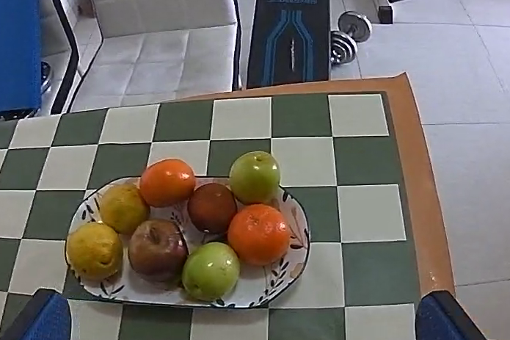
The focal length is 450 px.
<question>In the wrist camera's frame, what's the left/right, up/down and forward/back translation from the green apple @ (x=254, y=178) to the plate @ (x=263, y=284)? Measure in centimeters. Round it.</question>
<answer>1 cm to the right, then 11 cm down, then 1 cm back</answer>
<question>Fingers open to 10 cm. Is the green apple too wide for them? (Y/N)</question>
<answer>N</answer>
